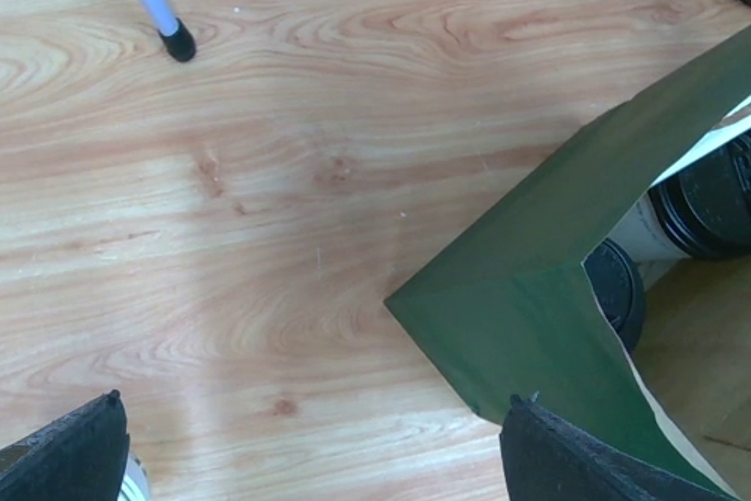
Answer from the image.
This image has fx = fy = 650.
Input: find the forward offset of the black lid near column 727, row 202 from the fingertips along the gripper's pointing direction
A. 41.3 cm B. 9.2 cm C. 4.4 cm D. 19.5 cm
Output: D
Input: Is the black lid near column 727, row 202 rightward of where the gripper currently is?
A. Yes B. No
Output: A
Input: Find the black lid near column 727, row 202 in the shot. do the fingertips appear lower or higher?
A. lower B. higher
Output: A
